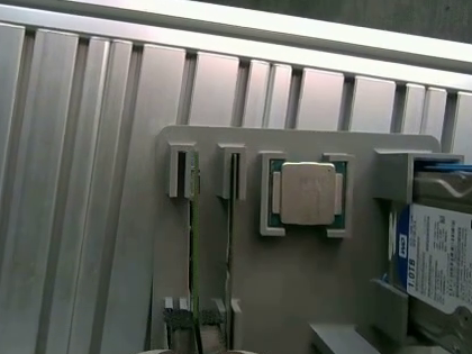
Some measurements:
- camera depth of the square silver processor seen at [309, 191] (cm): 31
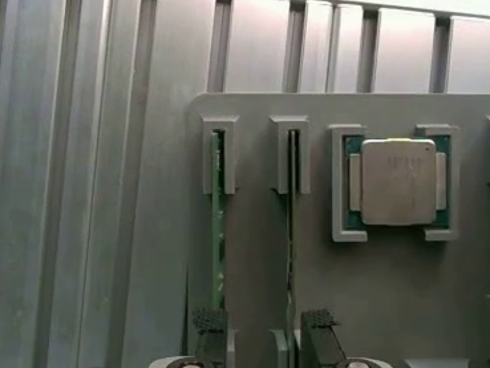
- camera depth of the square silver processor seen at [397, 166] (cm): 26
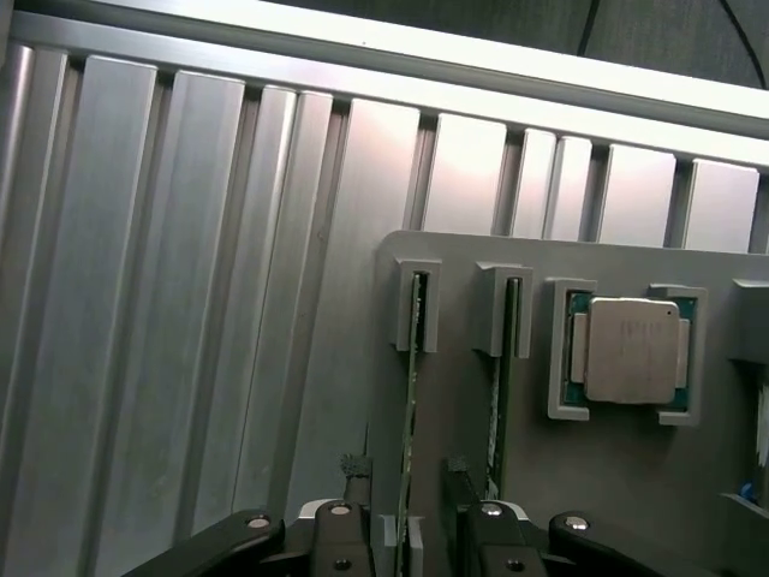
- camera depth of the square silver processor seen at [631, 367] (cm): 19
